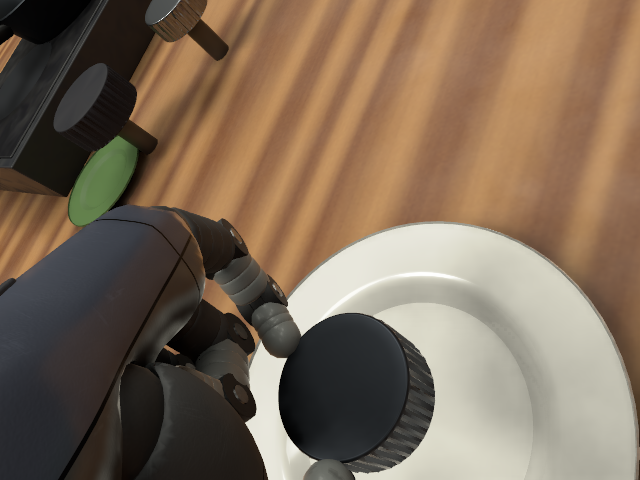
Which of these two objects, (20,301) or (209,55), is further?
(209,55)

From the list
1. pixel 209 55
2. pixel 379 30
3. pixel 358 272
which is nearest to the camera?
pixel 358 272

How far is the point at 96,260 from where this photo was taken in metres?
0.11

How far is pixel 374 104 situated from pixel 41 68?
16.62 inches

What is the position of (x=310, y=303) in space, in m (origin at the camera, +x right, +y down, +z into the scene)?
(-0.005, 0.033, 0.281)

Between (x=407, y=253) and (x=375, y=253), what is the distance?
0.02 meters

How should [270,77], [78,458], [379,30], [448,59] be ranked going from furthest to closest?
1. [270,77]
2. [379,30]
3. [448,59]
4. [78,458]

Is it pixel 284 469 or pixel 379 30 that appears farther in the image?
pixel 379 30

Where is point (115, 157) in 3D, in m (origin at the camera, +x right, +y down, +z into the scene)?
(-0.196, -0.079, 0.516)

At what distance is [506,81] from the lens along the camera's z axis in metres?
0.29

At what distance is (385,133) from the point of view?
0.33m

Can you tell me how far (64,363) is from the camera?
0.08 meters

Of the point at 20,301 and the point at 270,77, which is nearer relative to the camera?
the point at 20,301

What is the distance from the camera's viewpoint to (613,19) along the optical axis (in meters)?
0.27

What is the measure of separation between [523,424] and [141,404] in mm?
165

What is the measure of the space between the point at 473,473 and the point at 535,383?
0.04 meters

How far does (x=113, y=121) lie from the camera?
0.43m

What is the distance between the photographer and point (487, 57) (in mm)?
307

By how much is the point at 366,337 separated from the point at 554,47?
0.20 metres

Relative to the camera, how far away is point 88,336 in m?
0.09

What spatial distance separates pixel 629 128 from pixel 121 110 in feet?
1.18

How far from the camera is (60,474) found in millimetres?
72

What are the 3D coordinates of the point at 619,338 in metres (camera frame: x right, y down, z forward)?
(0.115, 0.038, 0.207)
